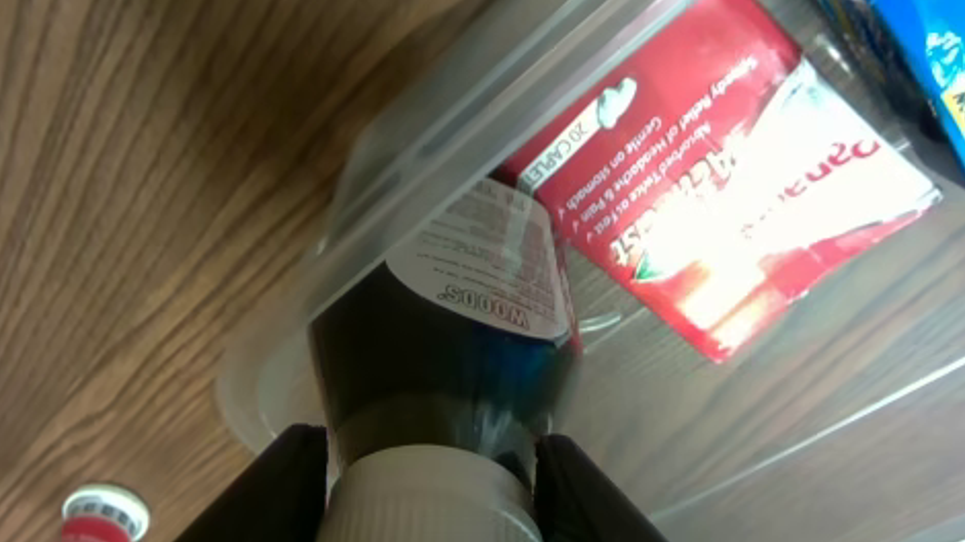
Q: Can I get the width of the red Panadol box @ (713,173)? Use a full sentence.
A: In reality, the red Panadol box @ (713,173) is 0.07 m wide.
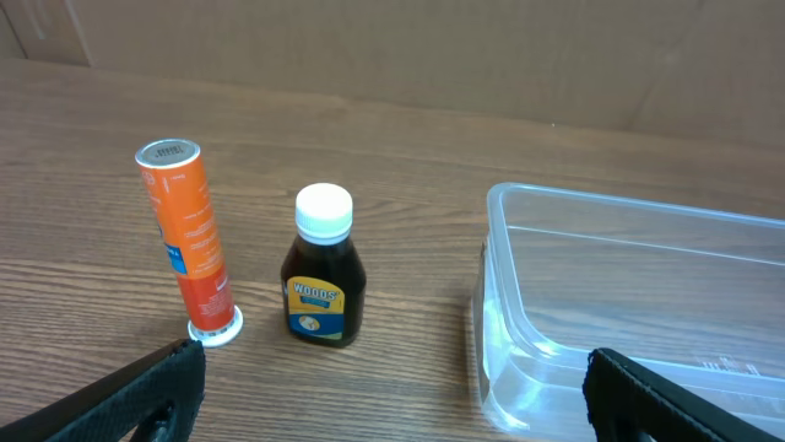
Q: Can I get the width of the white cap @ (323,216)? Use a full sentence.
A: In reality, the white cap @ (323,216) is 0.03 m wide.
